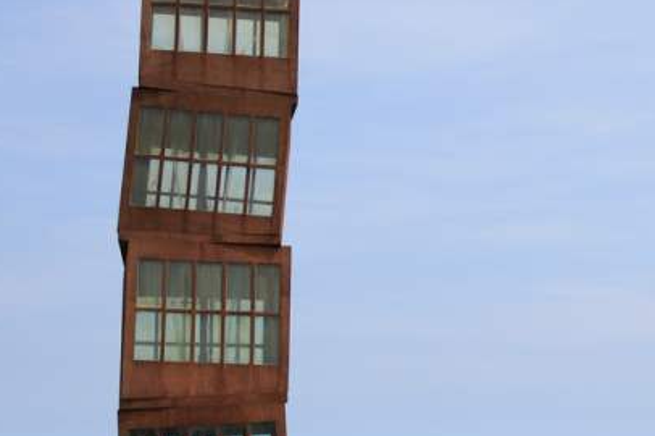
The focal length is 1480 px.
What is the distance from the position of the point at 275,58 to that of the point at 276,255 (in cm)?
300

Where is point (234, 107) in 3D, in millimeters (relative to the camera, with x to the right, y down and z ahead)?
(-1390, -1660, 22360)

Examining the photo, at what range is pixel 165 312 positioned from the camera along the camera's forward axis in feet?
71.4

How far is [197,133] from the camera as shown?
22276 millimetres

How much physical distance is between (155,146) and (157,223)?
1.16 meters

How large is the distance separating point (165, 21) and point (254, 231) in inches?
135

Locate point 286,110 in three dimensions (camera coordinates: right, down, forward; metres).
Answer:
(-0.62, -1.63, 22.55)

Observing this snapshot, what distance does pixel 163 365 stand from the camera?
2155cm

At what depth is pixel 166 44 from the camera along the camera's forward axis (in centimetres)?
2232

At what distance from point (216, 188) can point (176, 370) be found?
2.79 metres

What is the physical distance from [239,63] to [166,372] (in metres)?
4.75

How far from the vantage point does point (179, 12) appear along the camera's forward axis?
22.5 metres

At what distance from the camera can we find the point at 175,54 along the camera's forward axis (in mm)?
22313

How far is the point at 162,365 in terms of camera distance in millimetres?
21547

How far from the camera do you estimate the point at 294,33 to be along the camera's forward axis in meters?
22.7

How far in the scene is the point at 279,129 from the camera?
22537 mm

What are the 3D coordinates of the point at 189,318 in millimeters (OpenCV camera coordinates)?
(-2018, 1478, 21802)

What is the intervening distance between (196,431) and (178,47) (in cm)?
571
